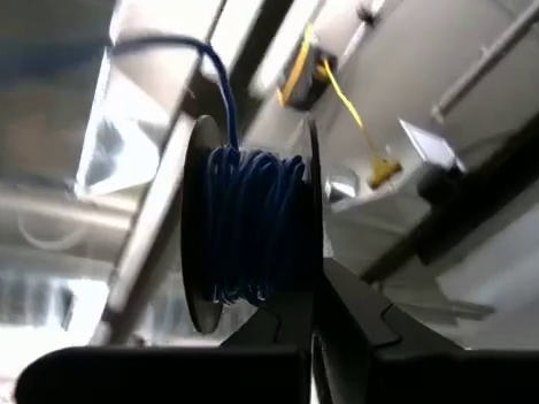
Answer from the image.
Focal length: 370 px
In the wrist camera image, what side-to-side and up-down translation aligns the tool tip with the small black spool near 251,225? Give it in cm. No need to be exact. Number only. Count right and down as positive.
(-2, -1)
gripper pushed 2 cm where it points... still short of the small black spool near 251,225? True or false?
False.
